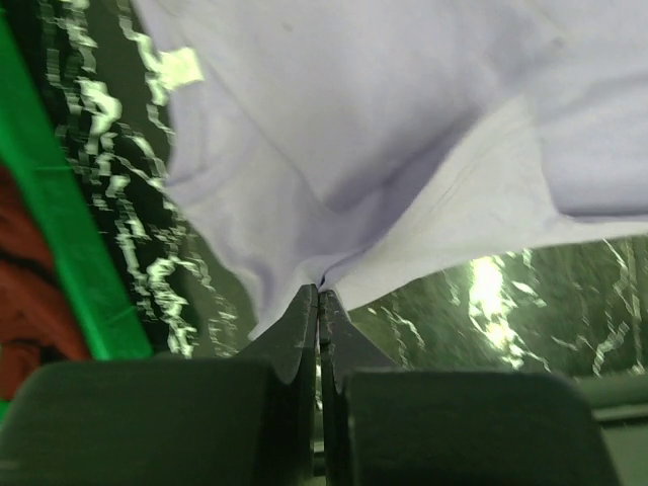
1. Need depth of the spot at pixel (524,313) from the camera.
Close to 28.5 centimeters.
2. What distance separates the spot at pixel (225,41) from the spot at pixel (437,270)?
Roughly 22.5 centimeters in a straight line.
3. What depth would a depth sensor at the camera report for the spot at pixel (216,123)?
The camera is 29.4 centimeters from the spot at pixel (216,123).
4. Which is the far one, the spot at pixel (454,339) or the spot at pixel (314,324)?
The spot at pixel (454,339) sits farther back.
